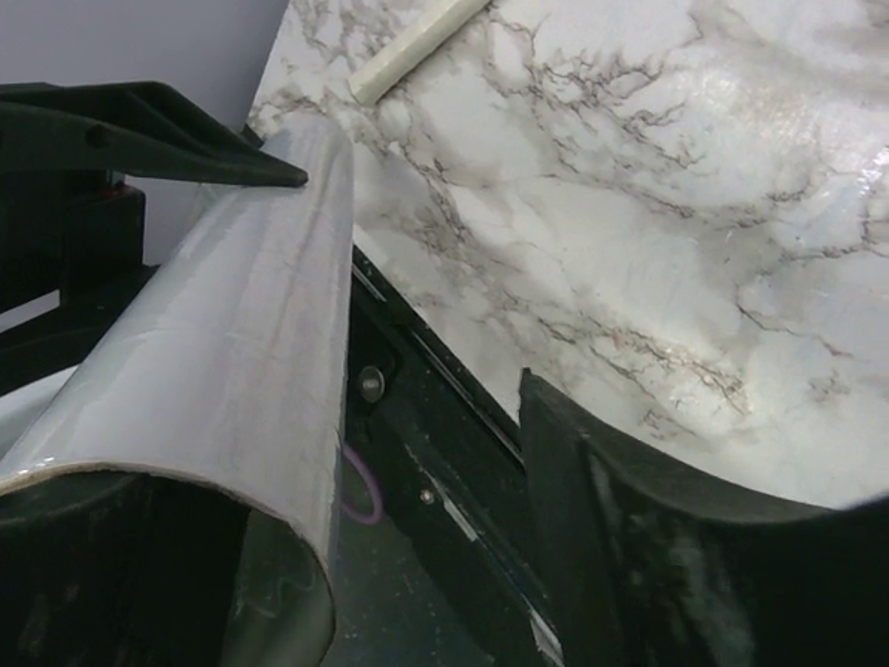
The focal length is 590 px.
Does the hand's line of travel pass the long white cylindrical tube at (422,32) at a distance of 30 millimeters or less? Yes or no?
No.
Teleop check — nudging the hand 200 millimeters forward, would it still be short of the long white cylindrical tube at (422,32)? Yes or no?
Yes.
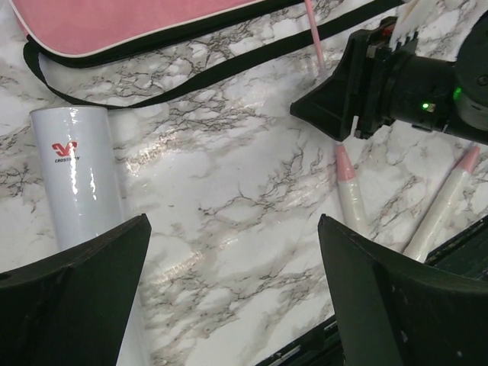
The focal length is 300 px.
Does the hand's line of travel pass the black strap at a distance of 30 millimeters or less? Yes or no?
No.
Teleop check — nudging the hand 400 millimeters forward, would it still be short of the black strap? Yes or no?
No.
